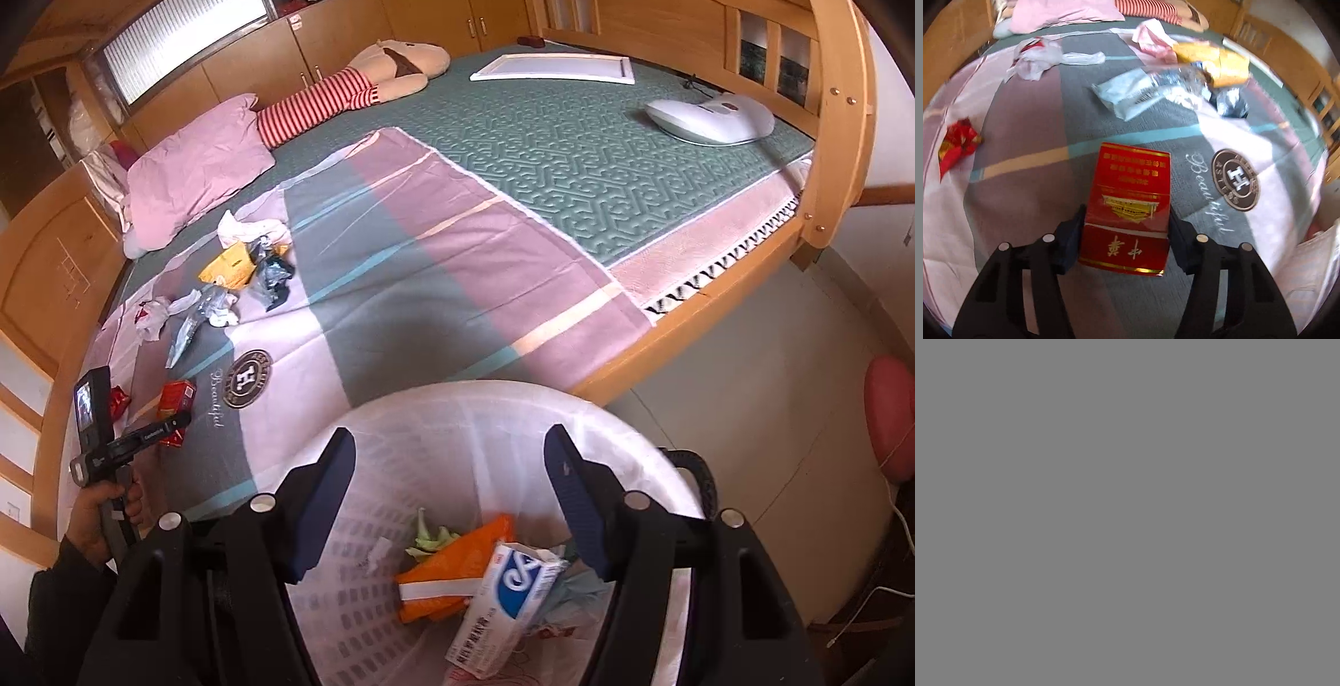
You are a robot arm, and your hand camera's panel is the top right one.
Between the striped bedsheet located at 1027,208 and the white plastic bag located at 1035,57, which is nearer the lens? The striped bedsheet.
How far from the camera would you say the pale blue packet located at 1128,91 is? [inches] 6.2 inches.
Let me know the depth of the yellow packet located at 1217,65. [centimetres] 14.8 centimetres.
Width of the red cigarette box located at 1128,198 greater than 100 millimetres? No.
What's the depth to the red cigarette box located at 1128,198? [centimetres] 10.5 centimetres.
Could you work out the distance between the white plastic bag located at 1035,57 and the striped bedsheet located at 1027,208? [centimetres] 19.6 centimetres.
